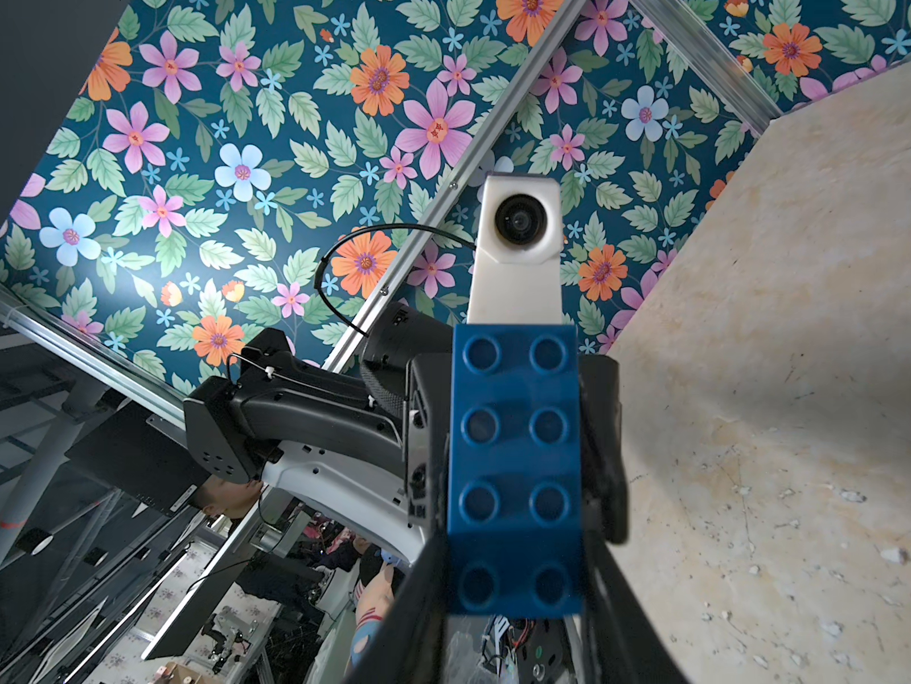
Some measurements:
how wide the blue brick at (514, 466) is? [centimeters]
Something like 3.0 cm.

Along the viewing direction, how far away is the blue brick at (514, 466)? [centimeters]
The depth is 8.9 cm.

